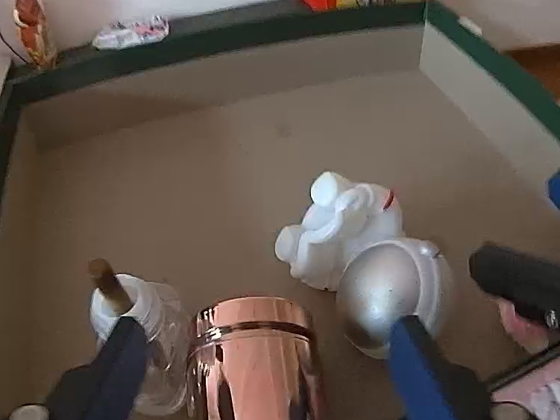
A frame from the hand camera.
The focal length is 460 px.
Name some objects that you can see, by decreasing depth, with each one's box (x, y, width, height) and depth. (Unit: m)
- white plush toy: [275, 172, 128, 118], 0.159 m
- silver round object: [336, 244, 85, 107], 0.149 m
- clear plastic bottle: [89, 274, 100, 142], 0.138 m

